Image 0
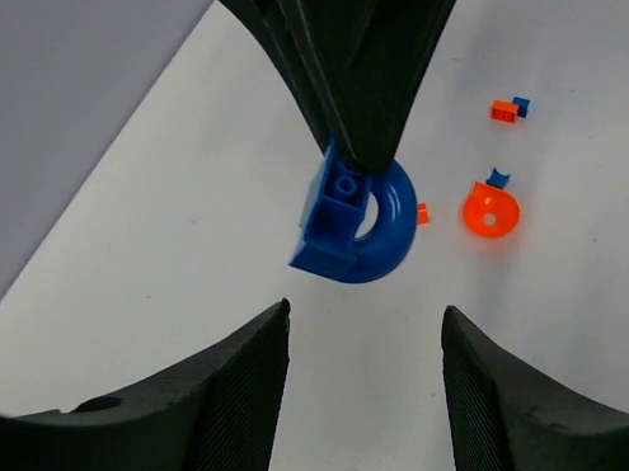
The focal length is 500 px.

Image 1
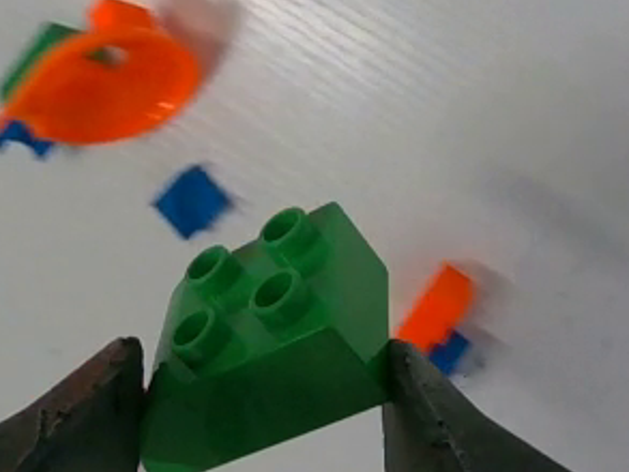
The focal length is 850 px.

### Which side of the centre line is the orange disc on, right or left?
left

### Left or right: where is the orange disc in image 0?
right

